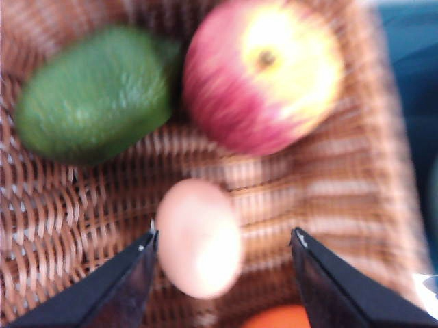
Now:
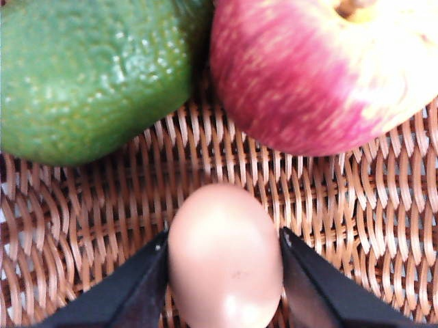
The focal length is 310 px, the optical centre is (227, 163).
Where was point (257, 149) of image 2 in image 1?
[221, 156]
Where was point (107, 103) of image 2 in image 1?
[114, 120]
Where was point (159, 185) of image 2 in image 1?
[148, 185]
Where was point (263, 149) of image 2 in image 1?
[226, 156]
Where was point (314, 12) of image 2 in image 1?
[238, 65]
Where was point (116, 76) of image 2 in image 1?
[121, 102]
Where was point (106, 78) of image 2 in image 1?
[115, 103]
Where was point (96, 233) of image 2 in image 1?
[99, 222]
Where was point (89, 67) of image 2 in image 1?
[104, 98]
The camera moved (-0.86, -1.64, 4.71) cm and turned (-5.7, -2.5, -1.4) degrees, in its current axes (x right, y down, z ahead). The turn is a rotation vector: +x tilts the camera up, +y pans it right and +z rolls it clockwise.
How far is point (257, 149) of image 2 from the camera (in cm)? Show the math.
In image 1: (221, 156)
Lens distortion: small
Corrected for the turn = (221, 156) rotated by (5.7, 2.5, 1.4) degrees = (235, 125)
Shift in y = 125 - 149 = -24 px
Pixels from centre = 125 - 163 = -38 px
Depth = (focal length · move down - pixels from centre · move ahead) / shift = (310 · (-1.64) - (-38) · 4.71) / (-24) = (-508.4 - (-178.98)) / (-24) = -329.42 / (-24) = 13.7 cm
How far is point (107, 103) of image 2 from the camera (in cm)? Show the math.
In image 1: (114, 120)
Lens distortion: small
Corrected for the turn = (114, 120) rotated by (5.7, 2.5, 1.4) degrees = (129, 86)
Shift in x = 129 - 107 = 22 px
Pixels from centre = 129 - 227 = -98 px
Depth = (focal length · move right - pixels from centre · move ahead) / shift = (310 · (-0.86) - (-98) · 4.71) / 22 = (-266.6 - (-461.58)) / 22 = 194.98 / 22 = 8.9 cm
